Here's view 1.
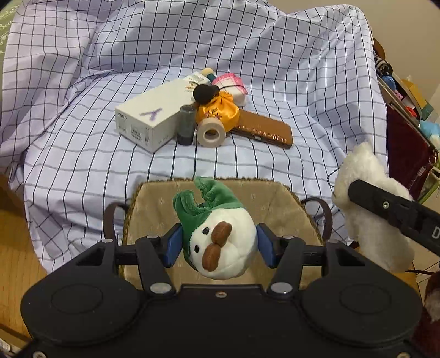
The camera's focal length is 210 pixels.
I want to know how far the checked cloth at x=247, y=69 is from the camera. Somewhere near 0.539 m.
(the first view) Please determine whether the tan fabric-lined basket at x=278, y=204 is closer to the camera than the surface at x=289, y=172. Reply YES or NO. YES
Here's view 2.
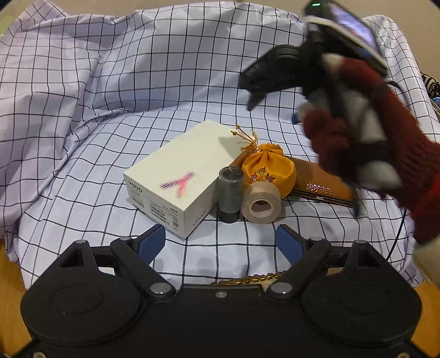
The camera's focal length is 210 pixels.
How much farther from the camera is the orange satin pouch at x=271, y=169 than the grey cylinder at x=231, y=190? My estimate is 0.042 m.
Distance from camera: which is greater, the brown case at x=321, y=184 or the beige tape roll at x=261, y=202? The brown case.
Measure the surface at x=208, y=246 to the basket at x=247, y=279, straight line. Just about 0.058 m.
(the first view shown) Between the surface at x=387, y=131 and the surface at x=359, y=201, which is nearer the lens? The surface at x=359, y=201 is closer to the camera.
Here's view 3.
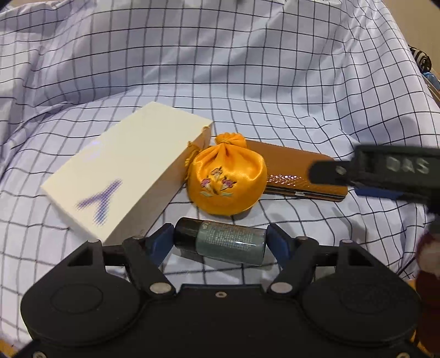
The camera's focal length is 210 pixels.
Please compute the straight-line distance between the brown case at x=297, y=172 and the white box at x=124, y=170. About 0.200 m apart.
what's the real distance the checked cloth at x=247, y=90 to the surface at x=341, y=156 Just about 0.230 m.
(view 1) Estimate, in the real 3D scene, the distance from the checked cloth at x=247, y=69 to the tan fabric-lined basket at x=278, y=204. It's about 0.422 m.
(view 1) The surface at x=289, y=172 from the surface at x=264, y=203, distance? 0.085 m
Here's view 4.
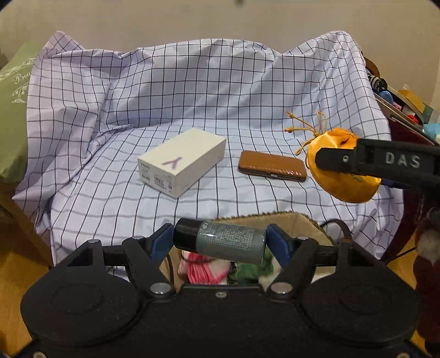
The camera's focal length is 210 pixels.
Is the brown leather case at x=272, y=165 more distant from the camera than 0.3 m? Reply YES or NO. YES
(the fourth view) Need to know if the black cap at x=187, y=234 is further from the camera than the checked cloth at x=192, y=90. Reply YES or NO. NO
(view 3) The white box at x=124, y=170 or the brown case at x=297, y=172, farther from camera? My answer is the brown case.
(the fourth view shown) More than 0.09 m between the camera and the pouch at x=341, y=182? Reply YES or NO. YES
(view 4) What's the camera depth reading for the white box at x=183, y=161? I'd say 0.361 m.
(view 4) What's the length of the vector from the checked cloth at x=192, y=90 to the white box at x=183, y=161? roughly 0.333 m
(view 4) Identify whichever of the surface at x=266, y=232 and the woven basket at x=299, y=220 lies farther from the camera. The woven basket at x=299, y=220 is further away.
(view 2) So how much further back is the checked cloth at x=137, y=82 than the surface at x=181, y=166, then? Just about 0.148 m.
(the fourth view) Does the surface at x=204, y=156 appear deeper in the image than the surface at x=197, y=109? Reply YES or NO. NO
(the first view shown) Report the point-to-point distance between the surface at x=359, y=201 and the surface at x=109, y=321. Estimated: 0.161 m.
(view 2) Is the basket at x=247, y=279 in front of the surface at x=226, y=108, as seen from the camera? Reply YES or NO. YES
